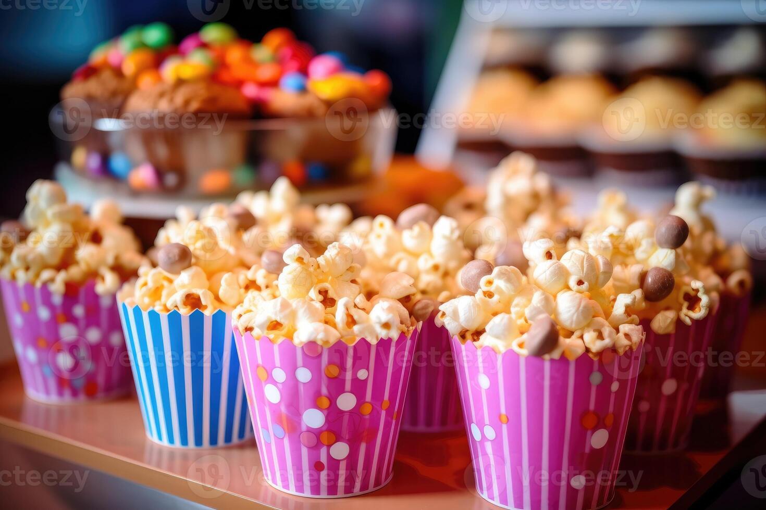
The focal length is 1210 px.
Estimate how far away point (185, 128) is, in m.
0.73
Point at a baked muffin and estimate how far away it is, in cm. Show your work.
Pixel: (188, 99)
Endpoints: (127, 100), (247, 100)
Size in the image = 247 - 127 = 120 px
Actual size ≈ 7.2 cm
Depth = focal length * actual size / size in the image = 1210 * 7.2 / 120 = 72.6 cm
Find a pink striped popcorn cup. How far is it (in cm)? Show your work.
Pixel: (326, 412)
Endpoints: (244, 375), (395, 441)
Size in the image = sqrt((395 - 244)^2 + (441 - 375)^2) = 165 px
Actual size ≈ 7.3 cm
Depth = focal length * actual size / size in the image = 1210 * 7.3 / 165 = 53.5 cm
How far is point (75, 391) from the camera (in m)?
0.65
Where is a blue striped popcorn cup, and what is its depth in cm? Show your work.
Pixel: (187, 378)
Endpoints: (151, 310), (223, 445)
Size in the image = sqrt((223 - 151)^2 + (445 - 310)^2) = 153 px
Actual size ≈ 7.4 cm
Depth = focal length * actual size / size in the image = 1210 * 7.4 / 153 = 58.5 cm
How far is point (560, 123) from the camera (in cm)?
103.7
